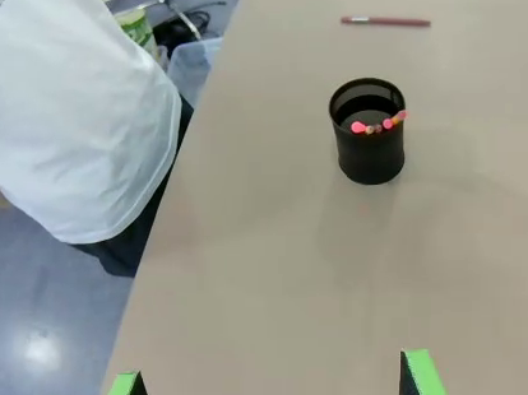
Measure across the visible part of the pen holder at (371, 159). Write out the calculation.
Real span ~ 12.5 cm
Edges: (367, 78), (367, 184)
Apparent span = 184 - 78 = 106 px
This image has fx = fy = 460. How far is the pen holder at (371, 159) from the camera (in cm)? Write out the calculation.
Depth = focal length * real span / apparent span = 460 * 12.5 / 106 = 54.2 cm
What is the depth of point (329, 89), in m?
0.622
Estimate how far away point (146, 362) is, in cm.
52.3
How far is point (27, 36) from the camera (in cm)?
48.9
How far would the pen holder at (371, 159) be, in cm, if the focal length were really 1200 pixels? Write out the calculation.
Depth = focal length * real span / apparent span = 1200 * 12.5 / 106 = 141.5 cm
